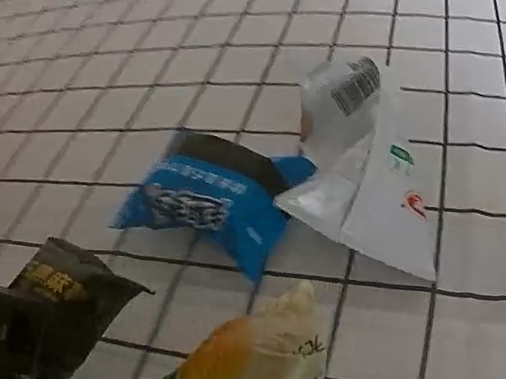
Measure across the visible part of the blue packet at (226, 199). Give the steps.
Actual size ≈ 6.4 cm
Endpoints: (150, 170), (286, 222)
Size in pixels = √((286 − 150)² + (222 − 170)²) = 146 px
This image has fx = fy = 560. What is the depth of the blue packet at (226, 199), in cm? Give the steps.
Distance = focal length × actual size / size in pixels = 560 × 6.4 / 146 = 24.5 cm
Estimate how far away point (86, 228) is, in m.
0.287
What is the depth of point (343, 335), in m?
0.219
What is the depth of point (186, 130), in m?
0.320
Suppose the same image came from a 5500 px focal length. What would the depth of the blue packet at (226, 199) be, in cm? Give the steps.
Distance = focal length × actual size / size in pixels = 5500 × 6.4 / 146 = 241.1 cm
